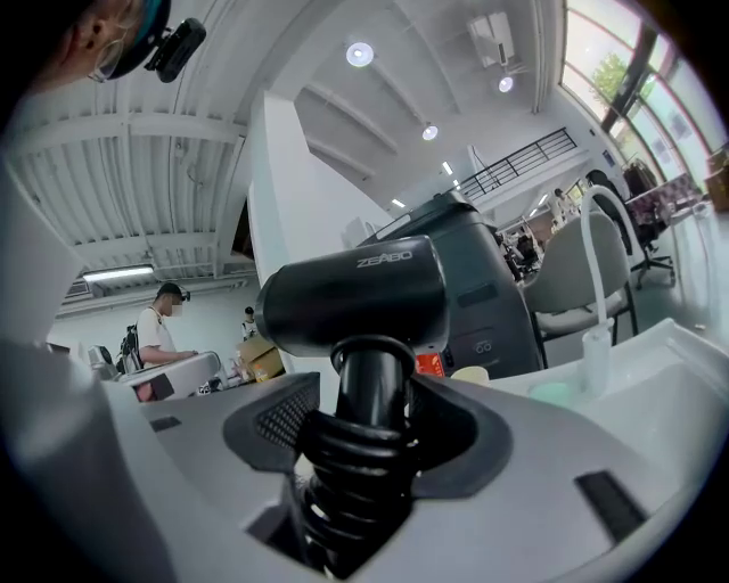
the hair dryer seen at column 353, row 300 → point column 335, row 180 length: 115.1 inches.
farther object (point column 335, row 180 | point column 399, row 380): Point column 335, row 180.
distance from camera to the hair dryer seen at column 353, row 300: 4.0 inches.
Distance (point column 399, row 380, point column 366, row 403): 0.9 inches.
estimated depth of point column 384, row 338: 3.8 inches.
